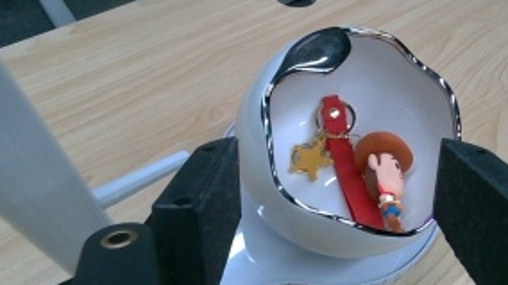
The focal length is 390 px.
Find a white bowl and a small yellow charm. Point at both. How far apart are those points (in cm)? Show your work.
White bowl: pixel (399, 95), depth ≈ 26.1 cm
Small yellow charm: pixel (310, 158), depth ≈ 27.2 cm
Difference in the image plane ≈ 7.3 cm
Depth difference = 27.2 - 26.1 = 1.1 cm
Distance = √(difference in the image plane² + depth difference²) = √(7.3² + 1.1²) = 7.4 cm
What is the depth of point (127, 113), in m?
0.316
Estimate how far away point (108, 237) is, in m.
0.067
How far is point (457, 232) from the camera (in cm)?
9.1
